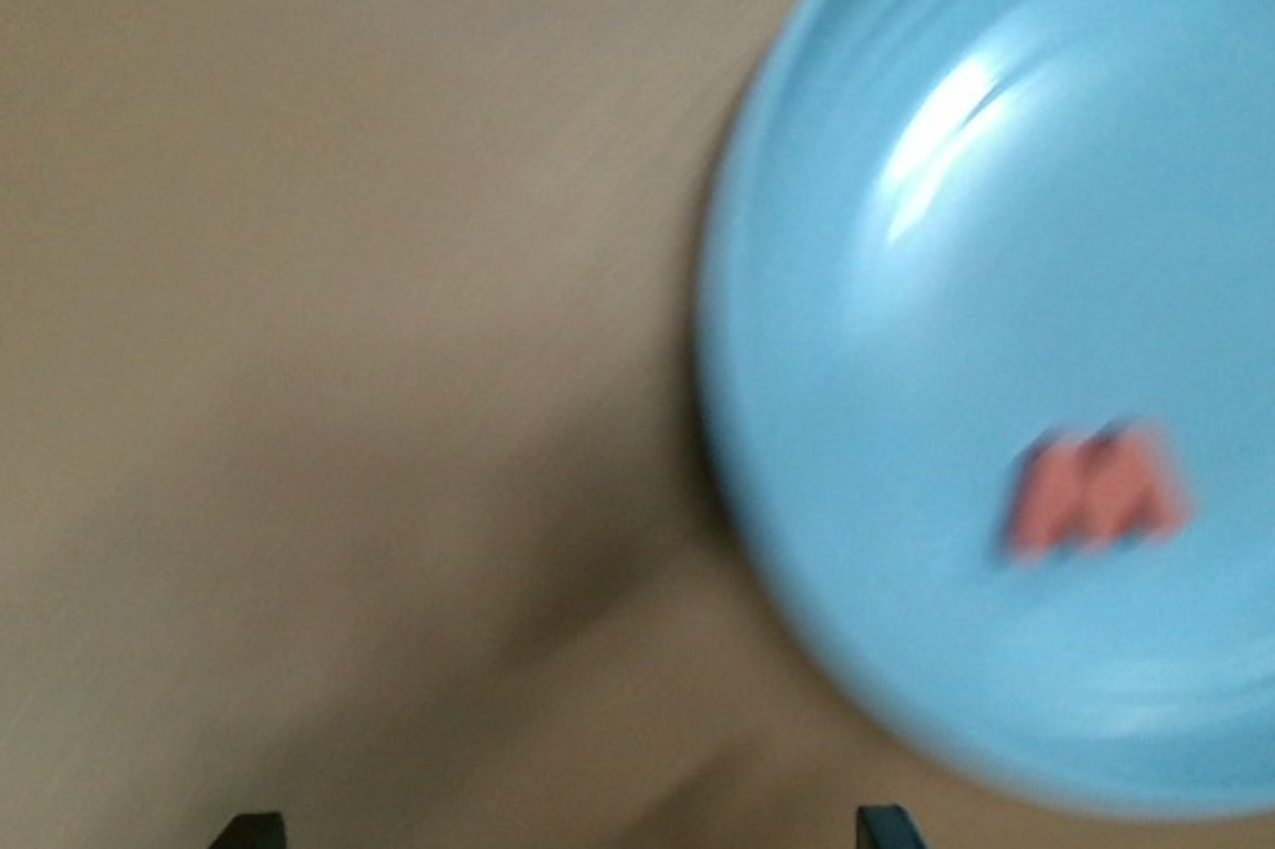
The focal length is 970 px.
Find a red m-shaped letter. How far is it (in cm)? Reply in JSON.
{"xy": [1094, 491], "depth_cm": 19.6}
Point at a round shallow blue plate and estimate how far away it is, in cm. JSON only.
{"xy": [1077, 163], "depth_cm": 19.4}
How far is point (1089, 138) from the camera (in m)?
0.193
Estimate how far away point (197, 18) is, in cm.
18.3
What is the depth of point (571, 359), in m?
0.196
